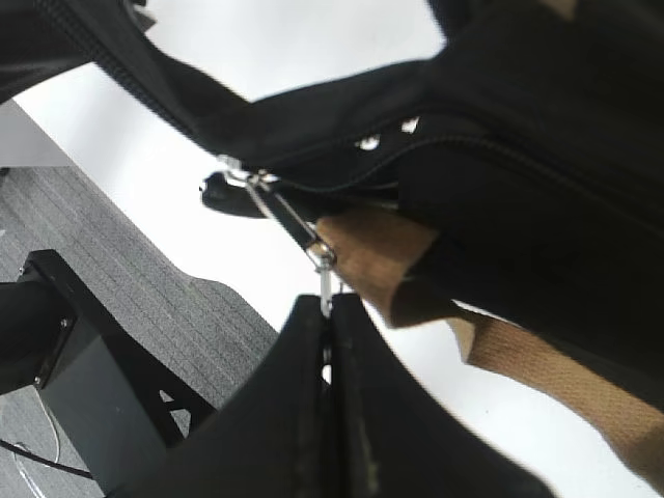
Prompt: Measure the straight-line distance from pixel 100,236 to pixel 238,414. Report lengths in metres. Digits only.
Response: 1.554

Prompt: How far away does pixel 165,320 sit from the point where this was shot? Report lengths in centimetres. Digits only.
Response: 139.7

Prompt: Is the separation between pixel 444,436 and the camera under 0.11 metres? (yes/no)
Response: Yes

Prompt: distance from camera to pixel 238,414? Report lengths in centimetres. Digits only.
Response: 7.3

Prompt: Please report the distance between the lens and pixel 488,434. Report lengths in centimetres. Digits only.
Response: 30.9

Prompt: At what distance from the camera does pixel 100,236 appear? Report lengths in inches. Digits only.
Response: 58.2

